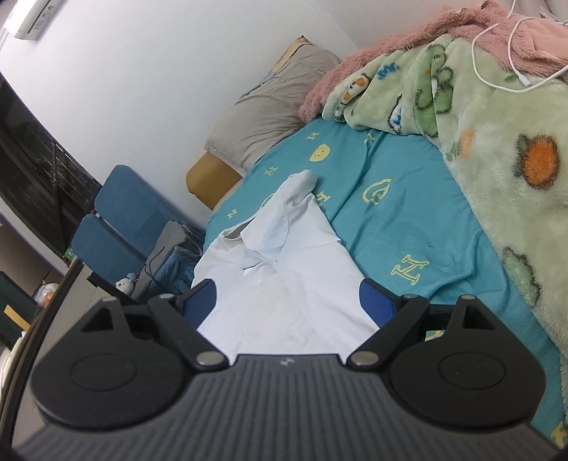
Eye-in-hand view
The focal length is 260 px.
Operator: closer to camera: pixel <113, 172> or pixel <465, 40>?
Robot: pixel <465, 40>
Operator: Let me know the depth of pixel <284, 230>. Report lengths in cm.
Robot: 54.2
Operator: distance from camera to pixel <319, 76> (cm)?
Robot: 97.9
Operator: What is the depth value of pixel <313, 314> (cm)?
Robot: 34.6
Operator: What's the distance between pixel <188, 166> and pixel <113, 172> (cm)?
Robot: 45.2
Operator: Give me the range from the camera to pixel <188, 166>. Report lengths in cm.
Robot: 128.4
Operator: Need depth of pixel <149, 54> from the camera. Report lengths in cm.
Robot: 97.4
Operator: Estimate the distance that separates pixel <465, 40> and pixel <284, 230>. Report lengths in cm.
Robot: 51.5
